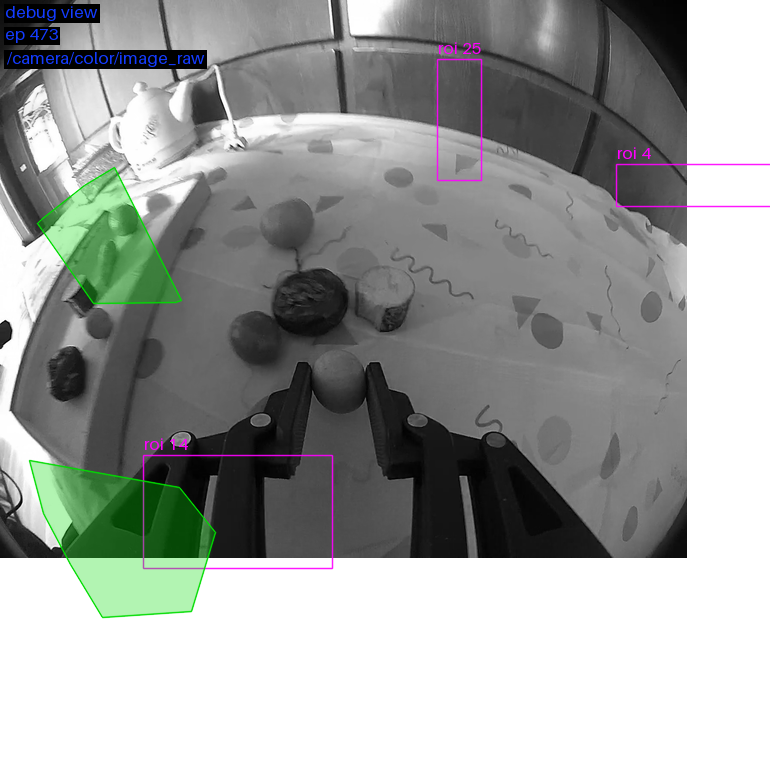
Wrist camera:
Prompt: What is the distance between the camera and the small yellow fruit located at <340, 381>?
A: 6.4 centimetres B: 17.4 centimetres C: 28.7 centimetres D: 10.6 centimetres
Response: D: 10.6 centimetres

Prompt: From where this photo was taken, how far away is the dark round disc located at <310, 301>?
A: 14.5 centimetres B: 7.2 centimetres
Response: A: 14.5 centimetres

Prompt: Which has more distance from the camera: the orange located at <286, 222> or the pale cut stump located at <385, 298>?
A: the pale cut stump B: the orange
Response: B: the orange

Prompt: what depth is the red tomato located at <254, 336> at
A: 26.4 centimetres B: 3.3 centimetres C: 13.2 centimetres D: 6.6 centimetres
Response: C: 13.2 centimetres

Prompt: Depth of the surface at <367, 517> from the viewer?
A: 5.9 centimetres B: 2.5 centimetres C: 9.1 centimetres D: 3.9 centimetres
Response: C: 9.1 centimetres

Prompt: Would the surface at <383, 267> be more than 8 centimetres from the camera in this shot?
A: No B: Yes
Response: B: Yes

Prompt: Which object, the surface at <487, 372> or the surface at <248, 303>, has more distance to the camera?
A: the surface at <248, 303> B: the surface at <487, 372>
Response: A: the surface at <248, 303>

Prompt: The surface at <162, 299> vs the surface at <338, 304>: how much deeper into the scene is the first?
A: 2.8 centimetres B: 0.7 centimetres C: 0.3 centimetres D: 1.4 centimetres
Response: A: 2.8 centimetres

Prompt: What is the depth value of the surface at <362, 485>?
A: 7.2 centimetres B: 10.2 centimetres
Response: B: 10.2 centimetres

